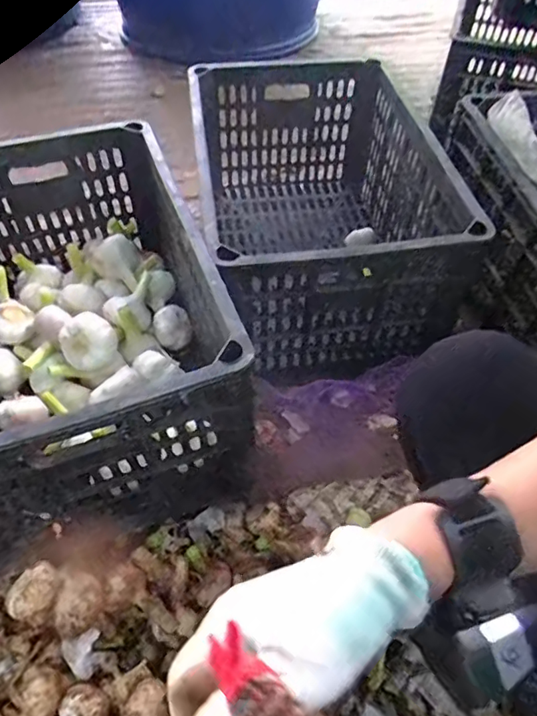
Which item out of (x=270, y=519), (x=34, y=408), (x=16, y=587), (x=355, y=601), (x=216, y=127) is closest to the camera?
(x=355, y=601)

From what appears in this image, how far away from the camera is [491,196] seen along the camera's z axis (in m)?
0.706

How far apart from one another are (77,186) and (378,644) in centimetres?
69.0

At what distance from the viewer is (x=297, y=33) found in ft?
4.865

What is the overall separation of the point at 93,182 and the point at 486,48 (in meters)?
1.109

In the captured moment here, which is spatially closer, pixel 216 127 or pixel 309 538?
pixel 309 538

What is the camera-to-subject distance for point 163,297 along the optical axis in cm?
73.3

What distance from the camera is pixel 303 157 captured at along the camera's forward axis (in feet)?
3.127

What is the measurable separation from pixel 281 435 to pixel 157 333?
208 millimetres

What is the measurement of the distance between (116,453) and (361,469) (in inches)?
14.59

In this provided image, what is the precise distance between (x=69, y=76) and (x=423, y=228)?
1148 millimetres

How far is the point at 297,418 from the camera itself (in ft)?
2.240

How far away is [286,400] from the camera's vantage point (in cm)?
67.0

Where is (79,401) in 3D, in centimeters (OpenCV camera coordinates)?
(-21.8, 5.0, 60.0)

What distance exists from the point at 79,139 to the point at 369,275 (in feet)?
1.394

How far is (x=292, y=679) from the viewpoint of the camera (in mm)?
215

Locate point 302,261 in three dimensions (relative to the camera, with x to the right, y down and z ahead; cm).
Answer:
(3.5, -9.9, 53.1)

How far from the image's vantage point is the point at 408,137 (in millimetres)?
743

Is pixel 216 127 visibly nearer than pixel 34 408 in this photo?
No

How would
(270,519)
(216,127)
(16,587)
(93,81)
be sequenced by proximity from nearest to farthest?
(16,587) < (270,519) < (216,127) < (93,81)

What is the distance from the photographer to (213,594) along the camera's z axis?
0.598 metres

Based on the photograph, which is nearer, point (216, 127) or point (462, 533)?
point (462, 533)

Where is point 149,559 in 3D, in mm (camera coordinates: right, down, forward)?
(-130, 222, 573)
